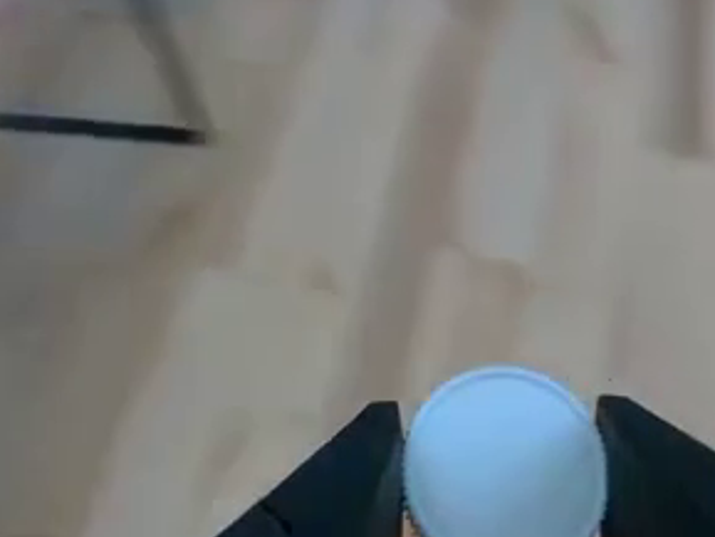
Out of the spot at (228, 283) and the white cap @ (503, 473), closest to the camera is the white cap @ (503, 473).
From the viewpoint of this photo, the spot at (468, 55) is 49.1 cm away.
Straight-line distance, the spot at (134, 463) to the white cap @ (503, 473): 30.5 cm.
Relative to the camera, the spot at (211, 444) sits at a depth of 36.8 cm.
